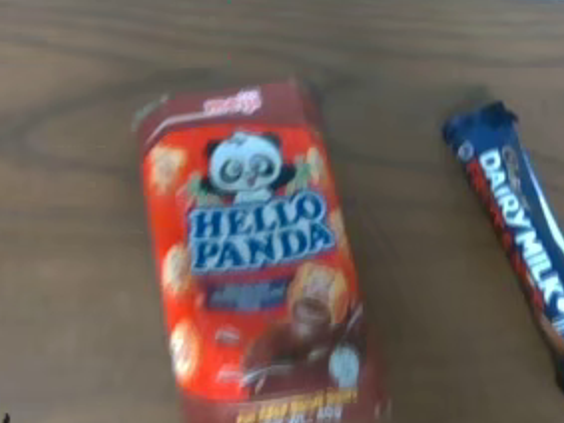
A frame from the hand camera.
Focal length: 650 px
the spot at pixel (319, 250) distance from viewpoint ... 10.0 inches
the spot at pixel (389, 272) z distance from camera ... 11.9 inches
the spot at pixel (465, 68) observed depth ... 13.7 inches
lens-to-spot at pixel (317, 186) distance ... 10.4 inches
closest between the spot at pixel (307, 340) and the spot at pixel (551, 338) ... the spot at pixel (307, 340)
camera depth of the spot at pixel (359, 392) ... 9.5 inches
